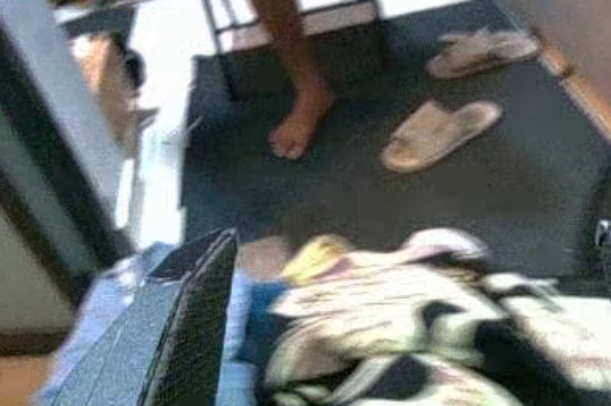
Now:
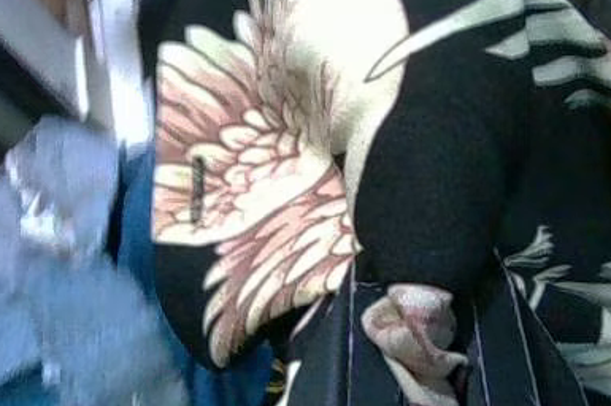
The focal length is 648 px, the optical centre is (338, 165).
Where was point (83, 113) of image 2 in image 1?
[118, 228]
